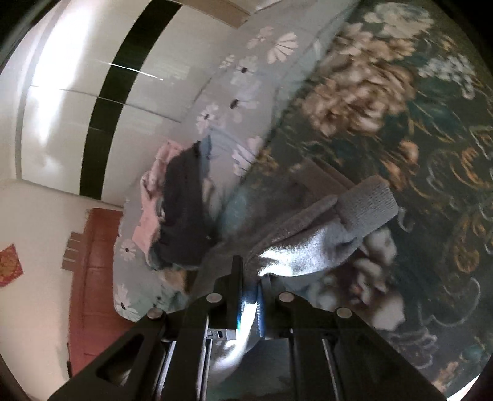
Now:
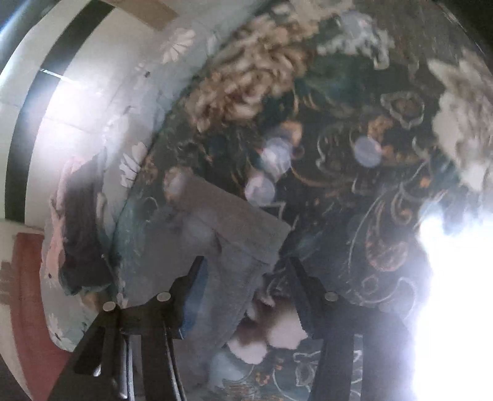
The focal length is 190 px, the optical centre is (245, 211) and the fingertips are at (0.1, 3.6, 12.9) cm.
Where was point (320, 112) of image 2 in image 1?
[430, 135]
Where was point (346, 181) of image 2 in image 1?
[446, 197]
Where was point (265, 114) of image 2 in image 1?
[386, 130]
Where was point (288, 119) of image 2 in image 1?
[406, 138]
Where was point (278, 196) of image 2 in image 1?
[401, 203]
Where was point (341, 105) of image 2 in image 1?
[444, 131]
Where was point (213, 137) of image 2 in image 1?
[340, 142]
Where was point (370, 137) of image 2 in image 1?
[463, 163]
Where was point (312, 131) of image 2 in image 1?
[425, 152]
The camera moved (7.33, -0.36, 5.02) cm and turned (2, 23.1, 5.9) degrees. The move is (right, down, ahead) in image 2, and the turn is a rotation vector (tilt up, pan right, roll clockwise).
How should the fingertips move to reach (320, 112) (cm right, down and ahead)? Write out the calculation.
Match in image 1: (430, 135)
Lens distortion: too large to triangulate
Depth ≈ 17.9 cm
Right of the camera ≈ 8.4 cm
Down from the camera ≈ -11.1 cm
From the fingertips = (right, down, depth) - fingertips = (8.4, -11.1, 17.9) - (0.1, 3.6, 12.9) = (8.3, -14.7, 5.0) cm
If I closed now, would that point be between the fingertips? no
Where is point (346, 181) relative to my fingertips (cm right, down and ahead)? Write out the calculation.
Match in image 1: (446, 197)
Lens distortion: too large to triangulate
Depth ≈ 15.8 cm
Right of the camera ≈ 9.4 cm
Down from the camera ≈ -2.8 cm
From the fingertips = (right, down, depth) - fingertips = (9.4, -2.8, 15.8) - (0.1, 3.6, 12.9) = (9.3, -6.4, 2.9) cm
If I closed now, would that point be between the fingertips? no
